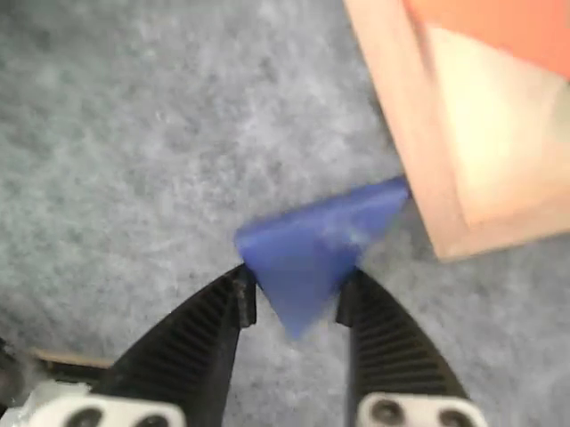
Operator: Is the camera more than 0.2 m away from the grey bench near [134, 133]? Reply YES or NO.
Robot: NO
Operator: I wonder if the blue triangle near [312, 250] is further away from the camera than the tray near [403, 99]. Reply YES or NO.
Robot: YES
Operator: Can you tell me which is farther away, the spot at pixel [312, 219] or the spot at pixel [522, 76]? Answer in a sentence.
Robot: Given the spot at pixel [312, 219] and the spot at pixel [522, 76], the farther one from the lens is the spot at pixel [312, 219].
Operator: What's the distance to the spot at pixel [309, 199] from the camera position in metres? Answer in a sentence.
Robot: The distance from the camera to the spot at pixel [309, 199] is 0.113 m.
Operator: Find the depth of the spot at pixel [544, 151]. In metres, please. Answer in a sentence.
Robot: The spot at pixel [544, 151] is at a depth of 0.098 m.
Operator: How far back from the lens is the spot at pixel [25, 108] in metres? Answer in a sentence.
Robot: From the lens, the spot at pixel [25, 108] is about 0.103 m away.
